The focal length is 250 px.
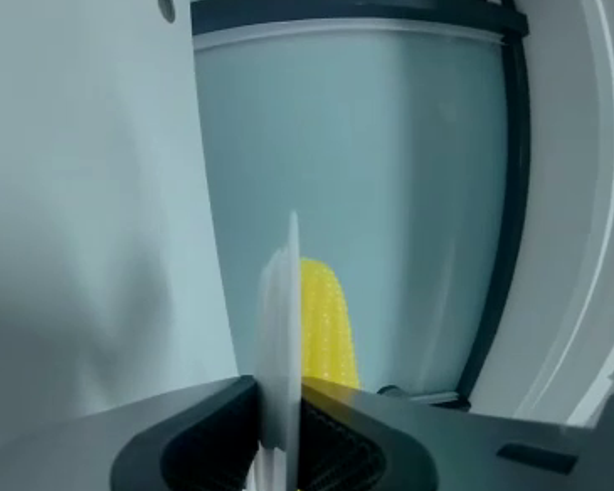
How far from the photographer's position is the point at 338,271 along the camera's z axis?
0.905 meters

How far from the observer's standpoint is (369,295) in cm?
93.5

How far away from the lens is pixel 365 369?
105.3 centimetres

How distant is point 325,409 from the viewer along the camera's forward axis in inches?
2.92

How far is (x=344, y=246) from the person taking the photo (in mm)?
877
